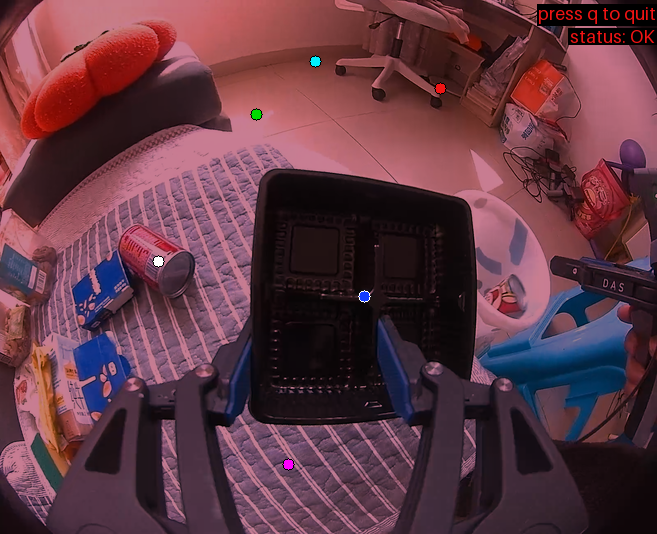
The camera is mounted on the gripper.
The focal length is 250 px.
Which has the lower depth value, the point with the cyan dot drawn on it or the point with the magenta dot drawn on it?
point with the magenta dot drawn on it
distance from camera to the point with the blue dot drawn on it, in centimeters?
12.3
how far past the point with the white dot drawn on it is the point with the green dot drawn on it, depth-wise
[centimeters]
65.5
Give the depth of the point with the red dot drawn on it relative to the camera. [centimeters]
115.2
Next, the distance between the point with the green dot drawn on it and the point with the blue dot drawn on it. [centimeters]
97.2
